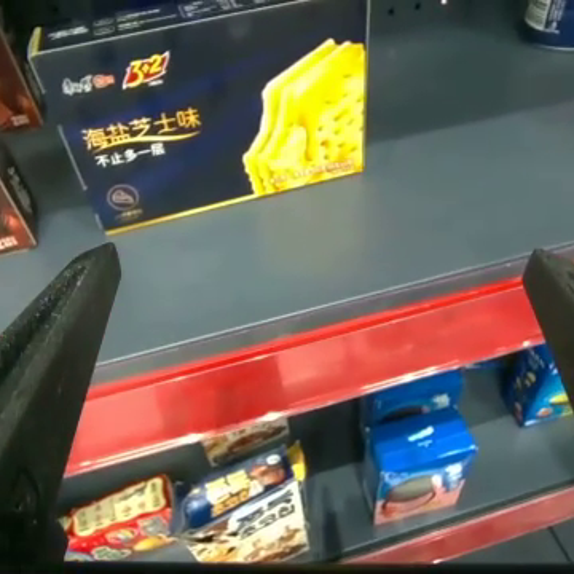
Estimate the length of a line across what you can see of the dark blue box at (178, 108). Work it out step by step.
Physical size ≈ 15.7 cm
Opposite edges: (62, 133), (367, 69)
Size in the image = √((367 − 62)² + (133 − 69)²) = 312 px
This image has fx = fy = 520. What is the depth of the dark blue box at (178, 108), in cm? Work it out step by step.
Distance = focal length × physical size ÷ size in the image = 520 × 15.7 ÷ 312 = 26.2 cm
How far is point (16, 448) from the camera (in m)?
0.078
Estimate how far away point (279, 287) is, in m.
0.259
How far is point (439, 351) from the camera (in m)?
0.261
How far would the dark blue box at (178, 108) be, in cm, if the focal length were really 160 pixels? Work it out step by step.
Distance = focal length × physical size ÷ size in the image = 160 × 15.7 ÷ 312 = 8.1 cm
